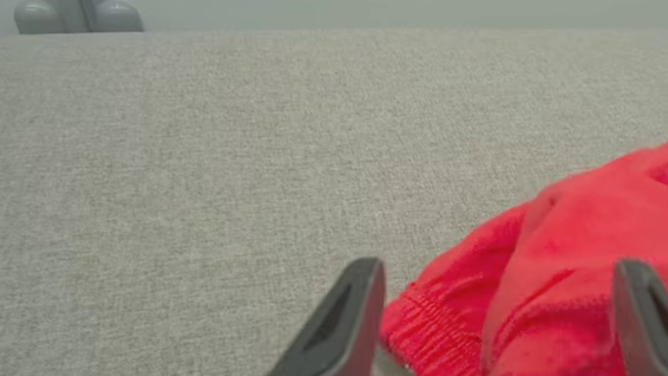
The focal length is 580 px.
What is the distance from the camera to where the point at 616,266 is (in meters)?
0.088

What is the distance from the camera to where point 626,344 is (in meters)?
0.080

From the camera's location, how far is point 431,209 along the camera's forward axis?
224 millimetres

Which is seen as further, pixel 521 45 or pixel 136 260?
pixel 521 45

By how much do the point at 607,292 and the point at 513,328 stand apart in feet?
0.062

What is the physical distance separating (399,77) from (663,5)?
0.512 meters

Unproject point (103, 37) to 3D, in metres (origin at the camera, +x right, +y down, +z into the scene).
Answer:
(-0.119, -0.079, 0.351)

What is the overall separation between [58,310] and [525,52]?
273 mm

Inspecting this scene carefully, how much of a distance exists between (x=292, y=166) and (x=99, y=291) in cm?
8.4

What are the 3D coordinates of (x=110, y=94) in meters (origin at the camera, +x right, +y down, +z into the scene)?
(-0.098, -0.041, 0.294)

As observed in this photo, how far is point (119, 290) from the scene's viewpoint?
201 millimetres

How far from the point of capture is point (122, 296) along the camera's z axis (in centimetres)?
19.8

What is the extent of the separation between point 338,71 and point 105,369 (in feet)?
0.622

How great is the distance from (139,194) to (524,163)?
0.504 feet

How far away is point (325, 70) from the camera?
316 mm

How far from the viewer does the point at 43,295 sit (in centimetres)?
20.1

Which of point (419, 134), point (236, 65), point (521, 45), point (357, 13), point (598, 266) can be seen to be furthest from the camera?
point (357, 13)

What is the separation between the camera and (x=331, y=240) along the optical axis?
212 mm

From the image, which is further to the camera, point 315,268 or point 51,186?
point 51,186

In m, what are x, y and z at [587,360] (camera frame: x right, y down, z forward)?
(0.045, 0.031, 0.096)

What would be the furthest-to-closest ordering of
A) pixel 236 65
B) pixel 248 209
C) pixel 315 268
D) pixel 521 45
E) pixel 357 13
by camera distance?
pixel 357 13 → pixel 521 45 → pixel 236 65 → pixel 248 209 → pixel 315 268

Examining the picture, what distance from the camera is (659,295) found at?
0.078 m

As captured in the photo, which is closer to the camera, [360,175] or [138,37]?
[360,175]
